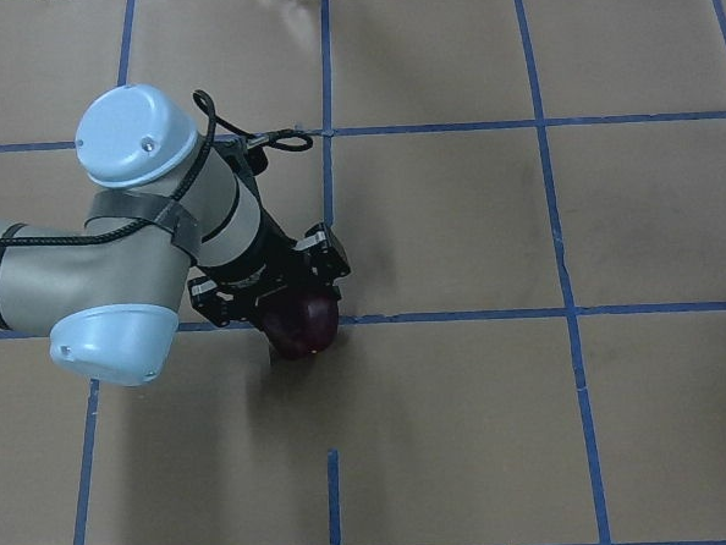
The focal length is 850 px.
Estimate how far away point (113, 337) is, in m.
0.540
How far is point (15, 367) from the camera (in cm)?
88.0
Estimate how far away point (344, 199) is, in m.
0.945
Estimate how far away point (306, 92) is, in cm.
100.5
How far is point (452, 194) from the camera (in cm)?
94.1
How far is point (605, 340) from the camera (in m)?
0.860
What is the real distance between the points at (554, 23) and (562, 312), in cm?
39.0
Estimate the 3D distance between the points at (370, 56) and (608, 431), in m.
0.522
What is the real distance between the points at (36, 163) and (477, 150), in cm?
50.5
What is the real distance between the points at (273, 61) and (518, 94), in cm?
29.4
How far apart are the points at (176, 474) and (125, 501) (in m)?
0.054
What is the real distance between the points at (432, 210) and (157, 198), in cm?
44.0
